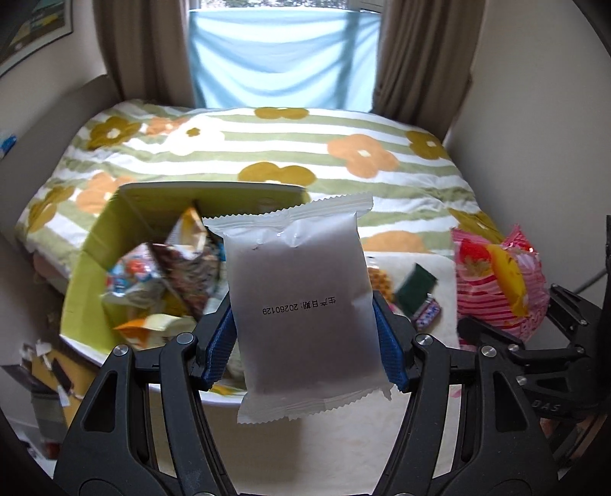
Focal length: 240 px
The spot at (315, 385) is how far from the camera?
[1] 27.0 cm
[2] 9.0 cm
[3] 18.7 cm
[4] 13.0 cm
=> 2
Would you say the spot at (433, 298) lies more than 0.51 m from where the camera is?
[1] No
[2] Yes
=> 1
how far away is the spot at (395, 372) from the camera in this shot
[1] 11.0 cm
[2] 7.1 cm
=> 2
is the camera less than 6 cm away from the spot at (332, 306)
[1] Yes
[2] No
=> 2
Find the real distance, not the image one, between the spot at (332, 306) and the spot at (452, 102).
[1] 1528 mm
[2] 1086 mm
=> 1
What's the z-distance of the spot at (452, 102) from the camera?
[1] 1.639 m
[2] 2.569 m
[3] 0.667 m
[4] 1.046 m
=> 4
